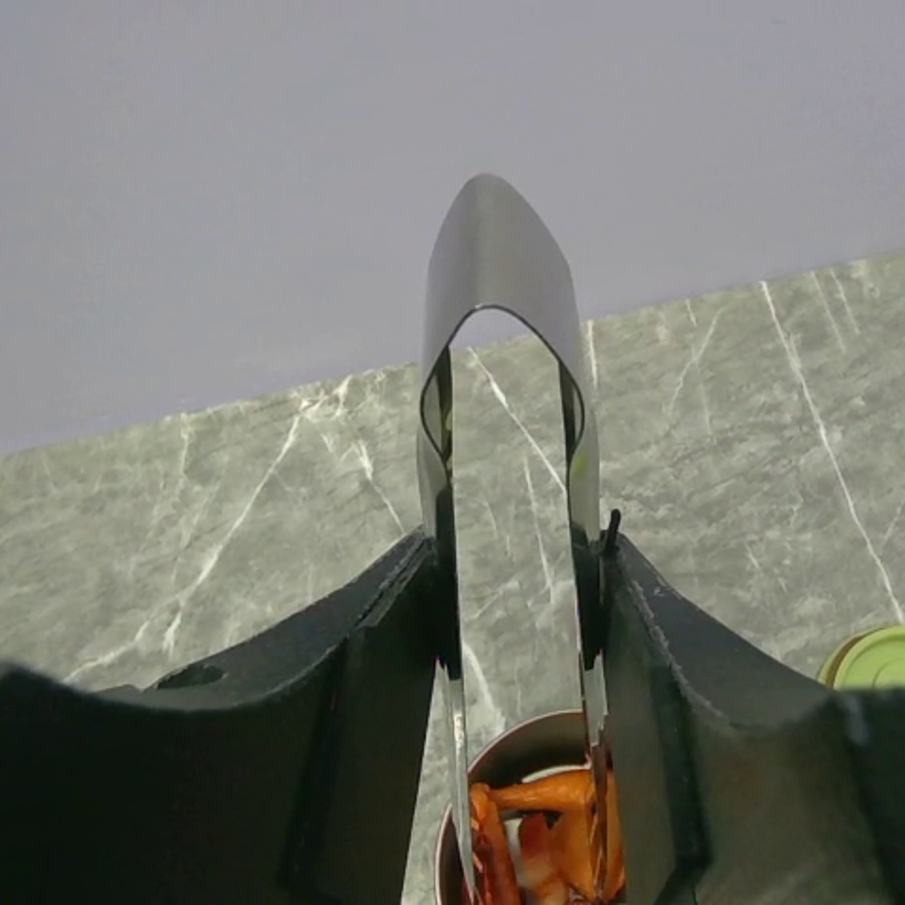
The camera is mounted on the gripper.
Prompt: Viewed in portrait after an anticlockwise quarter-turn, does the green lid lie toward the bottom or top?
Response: top

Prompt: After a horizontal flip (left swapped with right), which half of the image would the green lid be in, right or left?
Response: left

